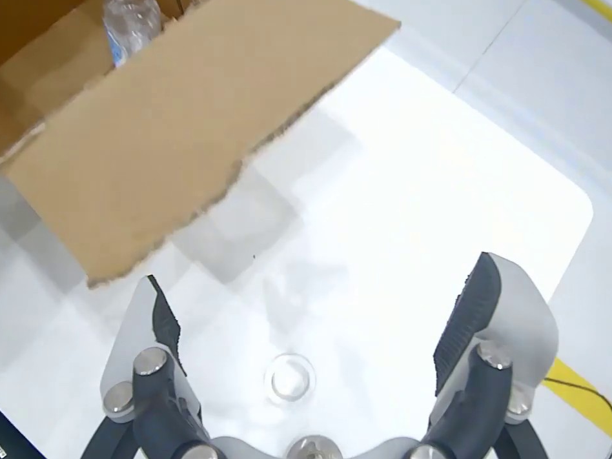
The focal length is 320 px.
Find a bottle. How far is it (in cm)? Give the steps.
Position in the image: (129, 7)
Endpoints: (105, 27), (160, 13)
Span in pixels = √((160 - 105)² + (27 - 13)²) = 57 px
Physical span ≈ 6.1 cm
Distance from the camera = focal length · physical span / span in pixels = 320 · 6.1 / 57 = 34.2 cm
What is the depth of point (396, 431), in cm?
29.8
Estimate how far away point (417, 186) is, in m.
0.356
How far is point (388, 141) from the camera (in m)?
0.367
